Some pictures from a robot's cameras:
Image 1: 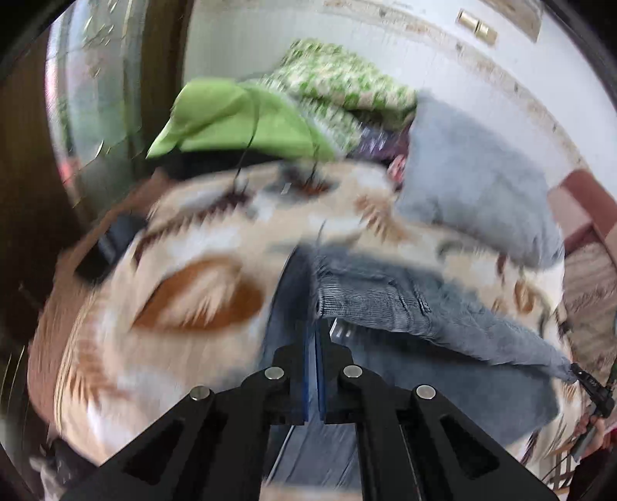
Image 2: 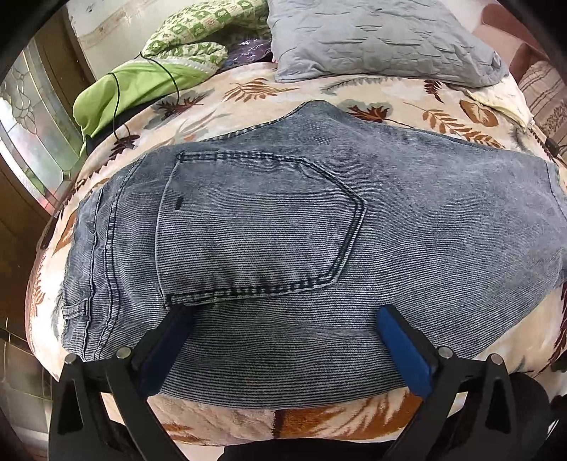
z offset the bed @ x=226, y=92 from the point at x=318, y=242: 24 cm
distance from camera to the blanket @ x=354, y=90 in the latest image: 30 cm
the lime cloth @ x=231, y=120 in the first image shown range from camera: 36 cm
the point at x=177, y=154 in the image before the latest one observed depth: 36 cm
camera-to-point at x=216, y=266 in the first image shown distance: 28 cm
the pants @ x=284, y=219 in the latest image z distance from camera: 13 cm
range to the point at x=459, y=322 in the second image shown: 9 cm
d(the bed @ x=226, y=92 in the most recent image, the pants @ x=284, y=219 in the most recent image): 41 cm
